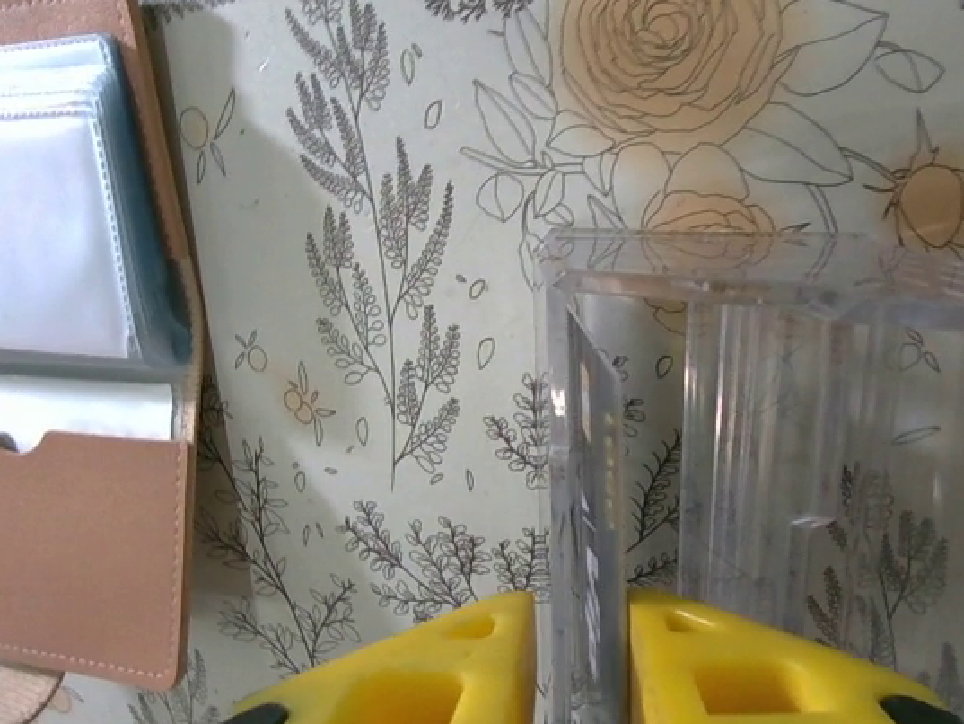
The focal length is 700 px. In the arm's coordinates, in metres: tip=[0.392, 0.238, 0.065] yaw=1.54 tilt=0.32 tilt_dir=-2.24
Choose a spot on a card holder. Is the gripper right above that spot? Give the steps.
Card holder: pixel (92, 509)
Spot straight below the gripper: (640, 471)
Error right in the picture ≈ -0.132 m
Error up in the picture ≈ -0.018 m
Picture right, in the arm's axes = (cos(yaw), sin(yaw)) = (cos(1.54), sin(1.54)) = (0.031, 1.000)
Picture up, in the arm's axes = (-sin(yaw), cos(yaw)) = (-1.000, 0.031)
Move = error right × picture right + error up × picture up = -0.132 × (0.031, 1.000) + (-0.018) × (-1.000, 0.031) = (0.014, -0.133) m
New position = tip + move = (0.392, 0.238) + (0.014, -0.133) = (0.406, 0.105) m
Length of the move = √(0.014² + (-0.133)²) = 0.134 m
Lined up (within 0.02 m)? 0.134 ≥ 0.02, so no
